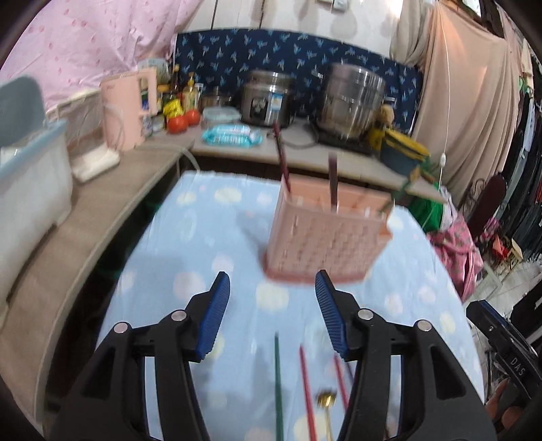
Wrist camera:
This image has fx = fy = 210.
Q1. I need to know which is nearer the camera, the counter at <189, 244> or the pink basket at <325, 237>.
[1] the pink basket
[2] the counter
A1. 1

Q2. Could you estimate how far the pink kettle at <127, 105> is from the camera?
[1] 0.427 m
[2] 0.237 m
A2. 1

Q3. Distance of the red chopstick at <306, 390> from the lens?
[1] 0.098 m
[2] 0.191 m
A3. 2

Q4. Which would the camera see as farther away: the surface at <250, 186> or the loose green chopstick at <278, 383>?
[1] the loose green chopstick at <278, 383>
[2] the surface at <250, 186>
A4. 2

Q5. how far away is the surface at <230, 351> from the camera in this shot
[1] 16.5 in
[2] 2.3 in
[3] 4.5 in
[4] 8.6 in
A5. 4

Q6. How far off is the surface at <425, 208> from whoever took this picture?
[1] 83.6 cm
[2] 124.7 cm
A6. 1

